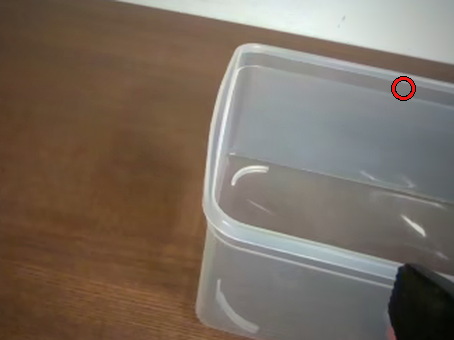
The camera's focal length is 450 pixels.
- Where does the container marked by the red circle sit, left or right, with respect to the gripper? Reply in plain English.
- That's right.
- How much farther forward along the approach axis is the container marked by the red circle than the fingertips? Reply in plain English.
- I'd say 9.5 inches.
